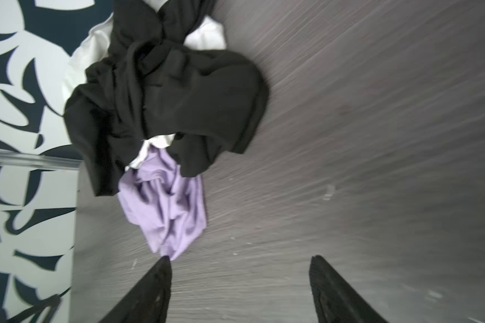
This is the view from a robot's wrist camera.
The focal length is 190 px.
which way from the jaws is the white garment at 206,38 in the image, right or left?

left

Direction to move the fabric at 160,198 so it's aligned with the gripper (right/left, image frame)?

right

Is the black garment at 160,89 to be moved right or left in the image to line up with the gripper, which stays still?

right

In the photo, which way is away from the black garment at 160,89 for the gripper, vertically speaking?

down

